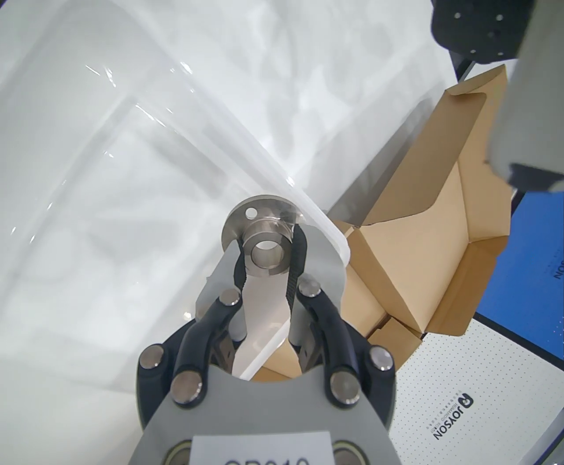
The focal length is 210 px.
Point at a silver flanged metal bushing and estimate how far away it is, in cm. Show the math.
Location: (263, 222)
Edge pixels: (248, 273), (270, 195)
Apparent size = sqrt((270 - 248)**2 + (273 - 195)**2) = 81 px
True size ~ 4.8 cm
Distance = focal length * true size / apparent size = 210 * 4.8 / 81 = 12.4 cm
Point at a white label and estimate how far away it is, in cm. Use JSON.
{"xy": [296, 448], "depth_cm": 4.5}
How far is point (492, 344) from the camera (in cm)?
122.8
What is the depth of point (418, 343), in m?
0.356
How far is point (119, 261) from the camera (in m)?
0.192
